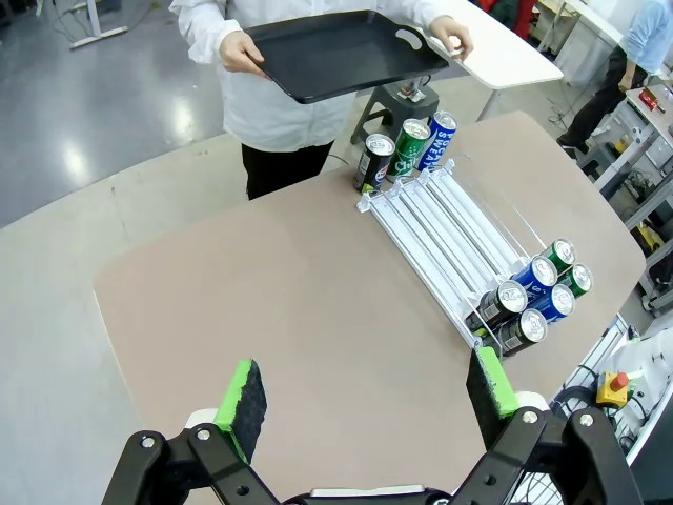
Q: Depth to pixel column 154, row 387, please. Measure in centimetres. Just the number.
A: 48.8
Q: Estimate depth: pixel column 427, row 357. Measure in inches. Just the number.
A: 23.1
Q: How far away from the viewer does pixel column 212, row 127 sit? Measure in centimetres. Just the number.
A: 187.6
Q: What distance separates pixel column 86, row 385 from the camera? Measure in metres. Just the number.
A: 1.157
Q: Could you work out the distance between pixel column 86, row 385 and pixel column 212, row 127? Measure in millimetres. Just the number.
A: 1398
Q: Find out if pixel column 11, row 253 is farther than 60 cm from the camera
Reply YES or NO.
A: YES
